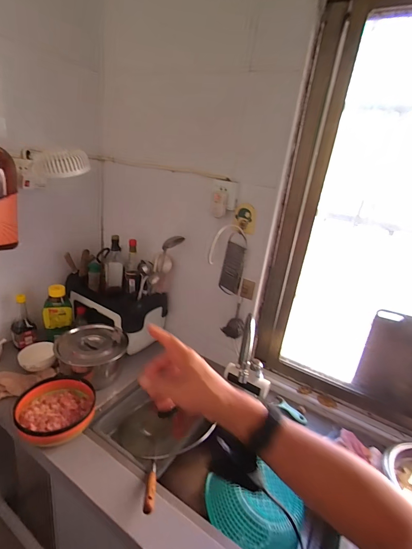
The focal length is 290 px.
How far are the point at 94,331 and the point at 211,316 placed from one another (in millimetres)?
439

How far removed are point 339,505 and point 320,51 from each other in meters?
0.966

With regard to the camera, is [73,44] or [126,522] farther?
[73,44]

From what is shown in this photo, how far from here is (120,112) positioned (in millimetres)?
1092

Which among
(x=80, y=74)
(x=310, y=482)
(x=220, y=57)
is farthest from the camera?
(x=80, y=74)

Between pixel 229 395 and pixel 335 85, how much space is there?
0.809 meters

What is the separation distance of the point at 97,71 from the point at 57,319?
906 mm

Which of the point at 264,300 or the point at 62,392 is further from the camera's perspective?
the point at 264,300

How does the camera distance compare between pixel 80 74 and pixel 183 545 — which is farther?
pixel 80 74

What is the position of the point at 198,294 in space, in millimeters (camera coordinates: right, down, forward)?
(-28, 76, 1113)

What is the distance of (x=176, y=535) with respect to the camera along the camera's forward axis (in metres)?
0.604

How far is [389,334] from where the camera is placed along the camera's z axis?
1.015m

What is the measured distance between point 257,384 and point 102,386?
0.509m

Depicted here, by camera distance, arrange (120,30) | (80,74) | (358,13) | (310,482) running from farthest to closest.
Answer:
(80,74) → (120,30) → (358,13) → (310,482)

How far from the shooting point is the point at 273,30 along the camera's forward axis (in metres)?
0.749

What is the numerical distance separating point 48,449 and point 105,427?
0.200 m

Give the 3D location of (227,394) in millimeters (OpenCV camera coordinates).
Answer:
(26, 149, 361)

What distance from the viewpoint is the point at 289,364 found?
103.8 centimetres

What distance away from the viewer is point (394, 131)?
2.734 feet

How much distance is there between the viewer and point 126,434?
949mm

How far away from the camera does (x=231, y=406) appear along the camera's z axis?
35.1 cm

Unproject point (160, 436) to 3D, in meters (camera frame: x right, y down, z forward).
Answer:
(-0.142, 0.505, 0.905)

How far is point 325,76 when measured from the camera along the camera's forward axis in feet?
2.517
